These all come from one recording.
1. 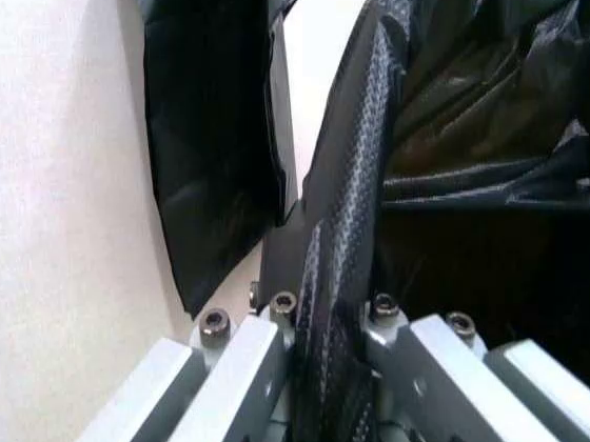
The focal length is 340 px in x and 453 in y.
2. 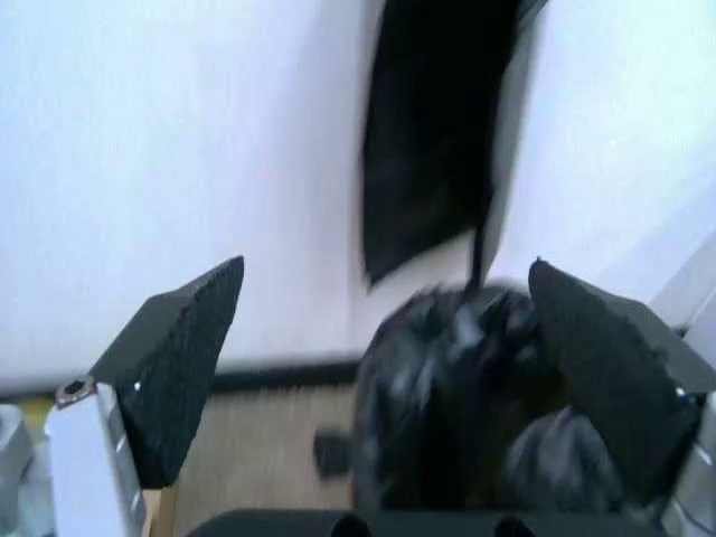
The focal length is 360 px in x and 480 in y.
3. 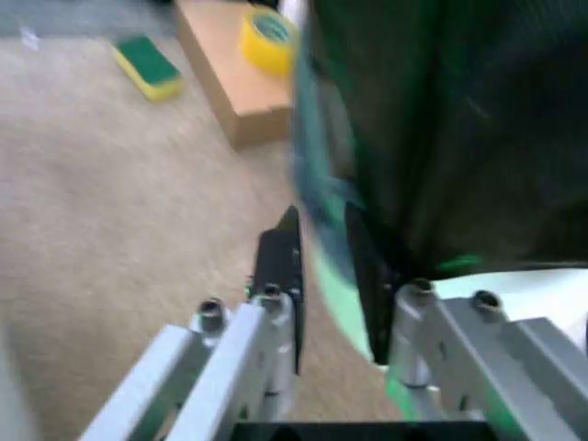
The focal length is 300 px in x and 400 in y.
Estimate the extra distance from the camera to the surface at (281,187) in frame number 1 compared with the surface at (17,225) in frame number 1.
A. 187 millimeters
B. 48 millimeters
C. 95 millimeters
C
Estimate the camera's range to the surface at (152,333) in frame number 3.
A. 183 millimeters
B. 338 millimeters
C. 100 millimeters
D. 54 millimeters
B
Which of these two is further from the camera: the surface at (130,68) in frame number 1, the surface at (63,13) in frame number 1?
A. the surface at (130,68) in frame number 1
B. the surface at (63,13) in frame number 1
A
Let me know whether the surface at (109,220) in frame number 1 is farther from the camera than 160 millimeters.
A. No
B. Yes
B
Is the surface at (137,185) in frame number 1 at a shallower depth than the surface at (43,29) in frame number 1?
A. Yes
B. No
B
